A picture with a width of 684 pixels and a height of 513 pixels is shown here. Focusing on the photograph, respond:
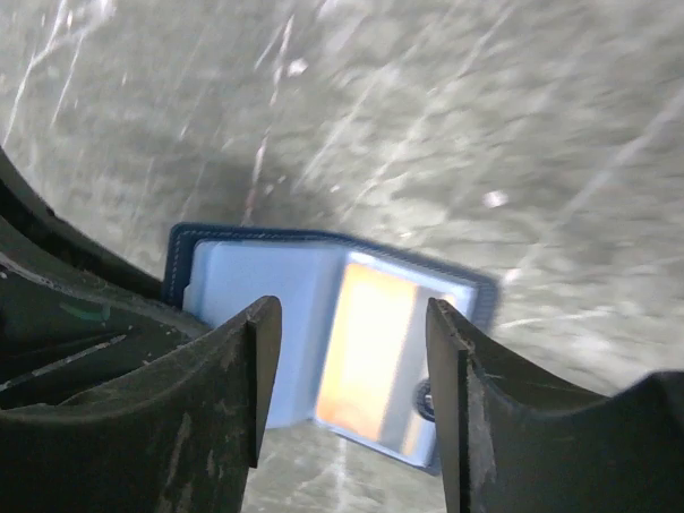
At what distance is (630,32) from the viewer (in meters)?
0.181

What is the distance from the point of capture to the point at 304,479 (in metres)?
0.280

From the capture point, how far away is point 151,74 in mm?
267

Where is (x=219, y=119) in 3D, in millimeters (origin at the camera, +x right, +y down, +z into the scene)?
(-63, -71, 257)

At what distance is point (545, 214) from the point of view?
0.205 meters

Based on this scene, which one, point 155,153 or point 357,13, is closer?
point 357,13

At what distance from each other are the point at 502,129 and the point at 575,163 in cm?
3.3

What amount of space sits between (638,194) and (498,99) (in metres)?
0.069

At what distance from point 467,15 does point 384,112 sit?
53mm

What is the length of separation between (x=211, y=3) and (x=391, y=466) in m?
0.253

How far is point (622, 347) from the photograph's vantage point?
203mm

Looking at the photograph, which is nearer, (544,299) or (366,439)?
(544,299)

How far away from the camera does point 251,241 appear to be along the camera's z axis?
0.702 ft

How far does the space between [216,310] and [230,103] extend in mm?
108

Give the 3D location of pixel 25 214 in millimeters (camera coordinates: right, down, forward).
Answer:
(-117, -16, 187)

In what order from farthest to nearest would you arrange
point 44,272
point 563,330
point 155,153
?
1. point 155,153
2. point 563,330
3. point 44,272

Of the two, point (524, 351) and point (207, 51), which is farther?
point (207, 51)

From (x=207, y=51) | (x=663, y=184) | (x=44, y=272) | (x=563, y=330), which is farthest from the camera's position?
(x=207, y=51)

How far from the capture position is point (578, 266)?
0.204 meters

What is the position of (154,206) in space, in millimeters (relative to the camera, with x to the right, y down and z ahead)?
(-105, -28, 283)

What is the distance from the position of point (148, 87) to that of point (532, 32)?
0.647 feet

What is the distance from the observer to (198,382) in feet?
0.288

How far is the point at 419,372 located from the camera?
0.790 feet
